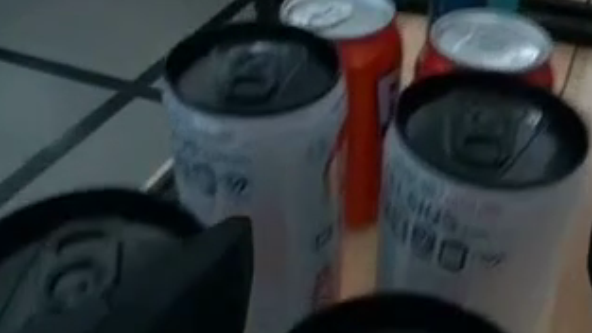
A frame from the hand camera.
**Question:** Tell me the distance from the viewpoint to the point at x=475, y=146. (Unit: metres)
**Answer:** The depth is 0.155 m.

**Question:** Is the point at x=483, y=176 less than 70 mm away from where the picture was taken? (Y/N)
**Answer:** N

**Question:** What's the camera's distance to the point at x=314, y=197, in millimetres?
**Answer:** Somewhere near 192 mm.

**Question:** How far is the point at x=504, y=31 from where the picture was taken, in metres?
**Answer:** It's roughly 0.268 m from the lens.

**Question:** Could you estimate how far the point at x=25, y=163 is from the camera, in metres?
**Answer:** It's about 1.858 m away.

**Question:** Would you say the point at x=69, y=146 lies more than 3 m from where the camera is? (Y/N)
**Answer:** N

